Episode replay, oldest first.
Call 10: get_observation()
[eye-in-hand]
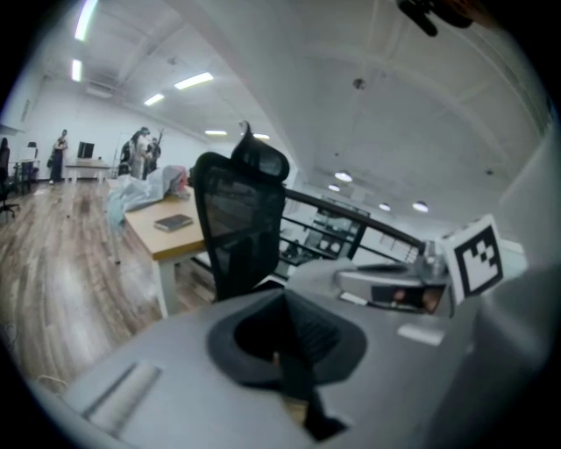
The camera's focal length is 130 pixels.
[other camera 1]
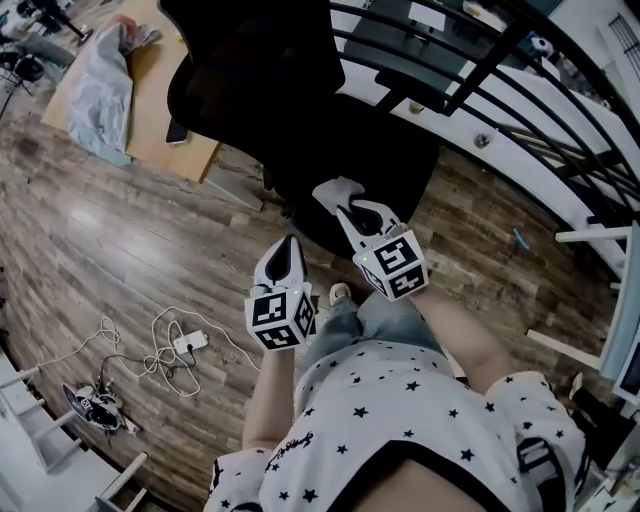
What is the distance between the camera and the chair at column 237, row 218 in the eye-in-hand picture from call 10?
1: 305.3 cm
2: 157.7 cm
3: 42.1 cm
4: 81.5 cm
3
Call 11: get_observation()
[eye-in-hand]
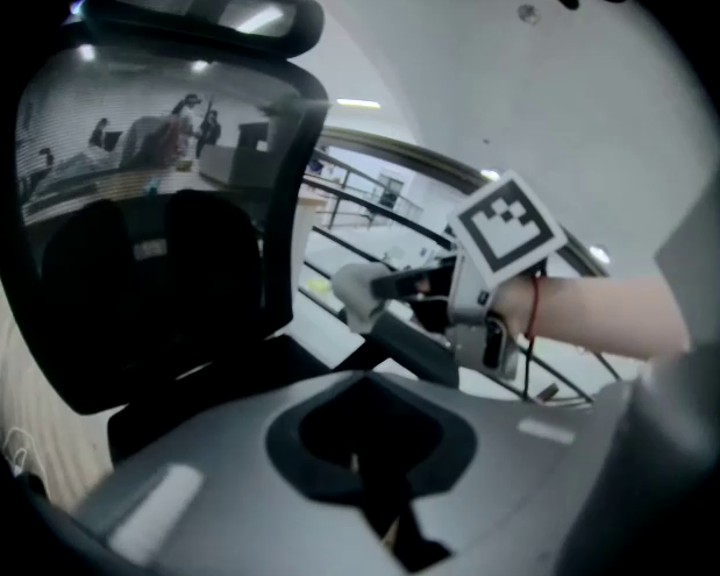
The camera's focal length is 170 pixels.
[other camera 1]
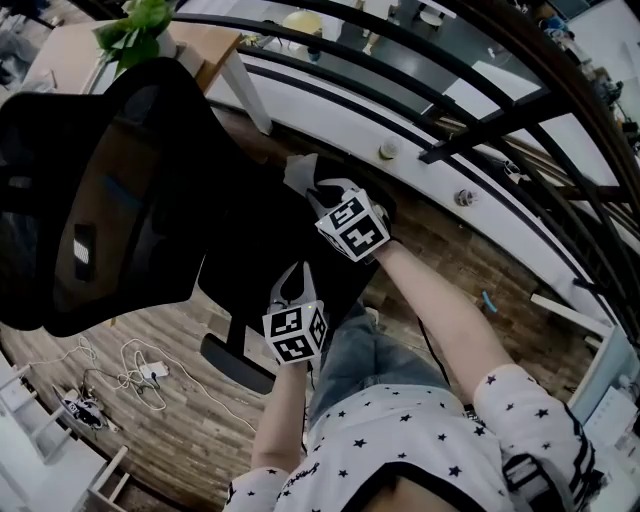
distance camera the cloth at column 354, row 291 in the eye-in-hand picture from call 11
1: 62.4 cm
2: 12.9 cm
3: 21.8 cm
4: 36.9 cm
3
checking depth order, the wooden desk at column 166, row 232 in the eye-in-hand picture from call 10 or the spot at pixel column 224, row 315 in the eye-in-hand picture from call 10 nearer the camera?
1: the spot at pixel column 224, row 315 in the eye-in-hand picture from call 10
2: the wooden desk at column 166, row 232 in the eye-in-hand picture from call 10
1
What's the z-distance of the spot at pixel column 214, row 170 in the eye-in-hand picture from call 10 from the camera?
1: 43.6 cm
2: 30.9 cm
2
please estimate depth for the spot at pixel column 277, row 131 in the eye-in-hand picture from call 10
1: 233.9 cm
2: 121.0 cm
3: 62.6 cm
1
